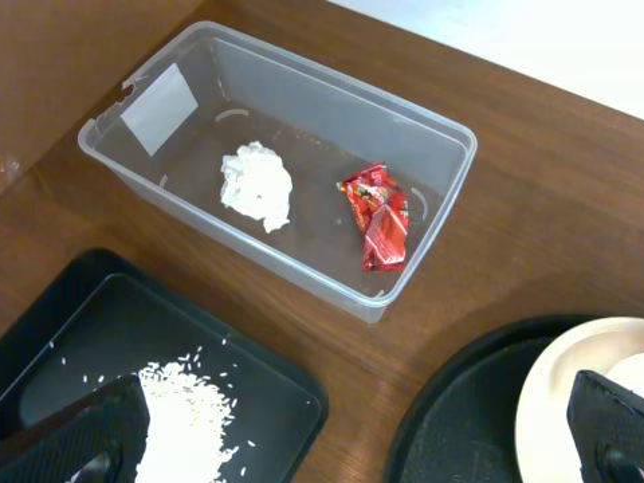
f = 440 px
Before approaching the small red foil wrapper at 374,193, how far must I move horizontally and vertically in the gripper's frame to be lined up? right 1.2 centimetres, down 7.4 centimetres
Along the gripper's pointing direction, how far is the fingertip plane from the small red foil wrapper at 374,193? 33.6 centimetres
